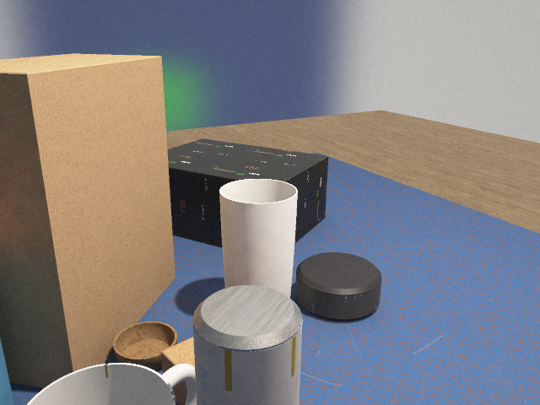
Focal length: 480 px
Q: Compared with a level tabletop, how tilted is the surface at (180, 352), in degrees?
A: 0
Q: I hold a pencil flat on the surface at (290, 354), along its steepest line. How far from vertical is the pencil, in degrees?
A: 0
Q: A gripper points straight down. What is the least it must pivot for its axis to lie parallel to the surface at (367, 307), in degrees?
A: 0
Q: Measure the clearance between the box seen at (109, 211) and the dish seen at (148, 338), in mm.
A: 6
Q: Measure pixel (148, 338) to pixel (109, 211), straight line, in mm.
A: 119
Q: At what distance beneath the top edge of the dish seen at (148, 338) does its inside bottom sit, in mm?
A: 14
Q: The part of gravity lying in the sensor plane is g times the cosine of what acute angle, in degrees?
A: 20
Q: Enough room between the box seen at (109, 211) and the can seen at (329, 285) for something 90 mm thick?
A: Yes
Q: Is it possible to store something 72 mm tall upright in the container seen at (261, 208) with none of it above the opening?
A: Yes
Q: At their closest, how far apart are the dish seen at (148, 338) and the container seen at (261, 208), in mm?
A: 61
